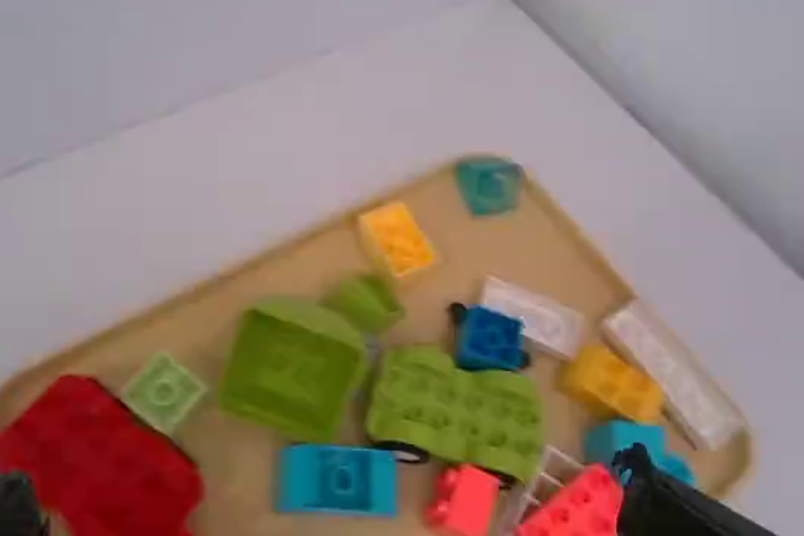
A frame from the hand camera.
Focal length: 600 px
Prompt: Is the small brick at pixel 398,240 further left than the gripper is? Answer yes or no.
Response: no

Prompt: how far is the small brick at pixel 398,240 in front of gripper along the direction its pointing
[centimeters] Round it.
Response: 27 cm

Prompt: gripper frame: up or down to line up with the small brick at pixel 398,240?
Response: down

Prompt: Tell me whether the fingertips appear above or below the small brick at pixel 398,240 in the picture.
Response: below

